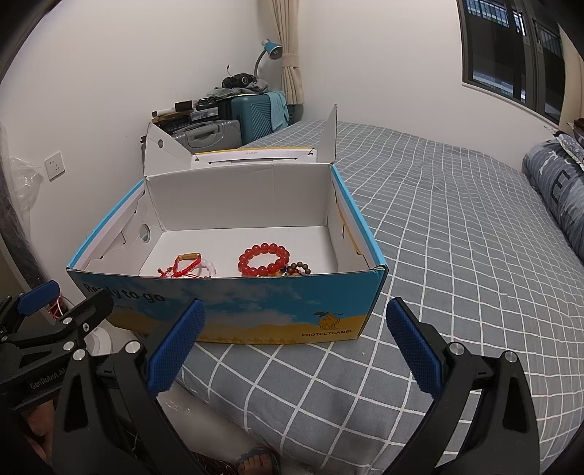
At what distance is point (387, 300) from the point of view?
0.909 feet

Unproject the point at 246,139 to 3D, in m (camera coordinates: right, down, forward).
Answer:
(-0.263, -0.507, 1.059)

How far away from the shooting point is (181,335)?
3.04 inches

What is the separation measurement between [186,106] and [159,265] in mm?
876

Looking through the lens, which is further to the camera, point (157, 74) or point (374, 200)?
point (157, 74)

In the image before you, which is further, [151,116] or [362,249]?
[151,116]

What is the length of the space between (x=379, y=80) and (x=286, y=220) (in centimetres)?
113.5

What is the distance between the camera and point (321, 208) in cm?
39.0

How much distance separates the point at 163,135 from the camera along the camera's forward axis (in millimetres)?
386

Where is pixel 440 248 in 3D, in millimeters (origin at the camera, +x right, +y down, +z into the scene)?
(264, 20, 359)

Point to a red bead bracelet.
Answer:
(264,259)

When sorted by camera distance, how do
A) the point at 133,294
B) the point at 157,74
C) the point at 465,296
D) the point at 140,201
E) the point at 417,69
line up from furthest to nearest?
the point at 417,69 > the point at 157,74 > the point at 140,201 > the point at 465,296 > the point at 133,294

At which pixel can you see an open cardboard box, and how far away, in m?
(237, 311), 0.187 m

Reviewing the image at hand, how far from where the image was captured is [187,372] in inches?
8.24

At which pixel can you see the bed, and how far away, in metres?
(456, 227), 0.432 metres

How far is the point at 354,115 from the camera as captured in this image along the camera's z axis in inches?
46.12

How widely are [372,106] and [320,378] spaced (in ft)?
4.36

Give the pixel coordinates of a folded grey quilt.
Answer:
[558, 190]

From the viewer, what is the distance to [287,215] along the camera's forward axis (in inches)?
15.57

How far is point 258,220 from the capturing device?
39.9 cm

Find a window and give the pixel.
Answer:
(511, 55)

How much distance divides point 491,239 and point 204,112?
3.891 feet
